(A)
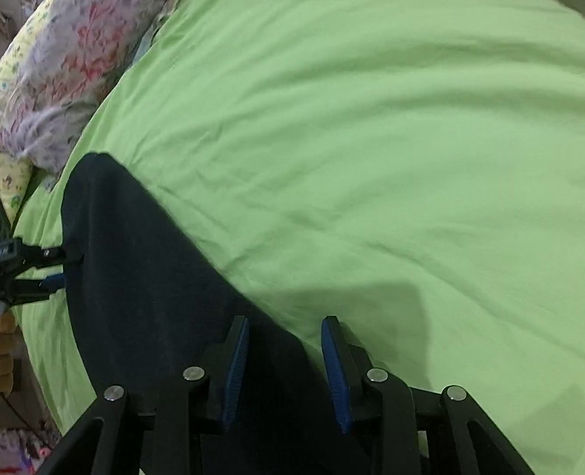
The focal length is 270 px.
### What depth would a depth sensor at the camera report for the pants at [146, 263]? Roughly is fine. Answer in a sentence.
The camera depth at the pants at [146, 263] is 16 cm.

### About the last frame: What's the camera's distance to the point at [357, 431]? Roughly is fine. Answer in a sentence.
The distance from the camera to the point at [357, 431] comes out to 6 cm.

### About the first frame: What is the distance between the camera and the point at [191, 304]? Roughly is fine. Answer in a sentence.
Seen from the camera, the point at [191, 304] lies at a depth of 14 cm.

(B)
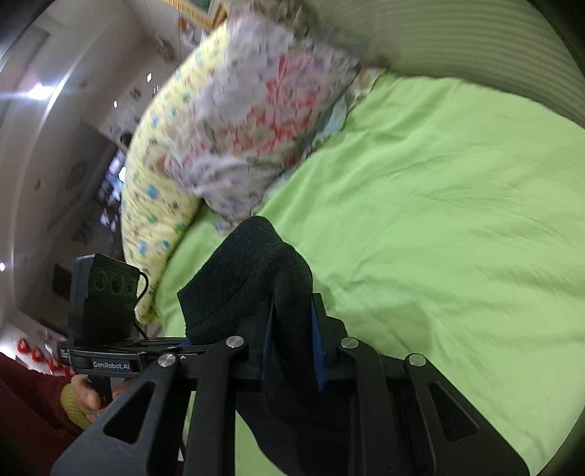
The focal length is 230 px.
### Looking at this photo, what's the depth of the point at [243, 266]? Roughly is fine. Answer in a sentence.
Seen from the camera, the point at [243, 266] lies at a depth of 12 cm.

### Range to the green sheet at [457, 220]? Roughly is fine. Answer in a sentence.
The green sheet at [457, 220] is at a depth of 15 cm.

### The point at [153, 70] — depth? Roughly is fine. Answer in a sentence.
The image puts the point at [153, 70] at a depth of 159 cm.

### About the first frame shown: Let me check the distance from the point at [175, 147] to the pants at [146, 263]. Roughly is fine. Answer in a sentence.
A string stretched from the point at [175, 147] to the pants at [146, 263] would measure 9 cm.

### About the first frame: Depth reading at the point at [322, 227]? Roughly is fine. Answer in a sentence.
Measured from the camera, the point at [322, 227] is 12 cm away.

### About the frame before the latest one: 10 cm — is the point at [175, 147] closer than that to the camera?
nope

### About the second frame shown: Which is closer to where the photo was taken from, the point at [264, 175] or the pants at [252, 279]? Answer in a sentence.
The nearer to the camera, of the point at [264, 175] and the pants at [252, 279], is the pants at [252, 279].

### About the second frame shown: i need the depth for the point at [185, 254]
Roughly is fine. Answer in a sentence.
The point at [185, 254] is at a depth of 42 cm.

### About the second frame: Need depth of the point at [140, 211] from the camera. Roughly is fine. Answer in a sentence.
The distance from the camera to the point at [140, 211] is 42 cm.

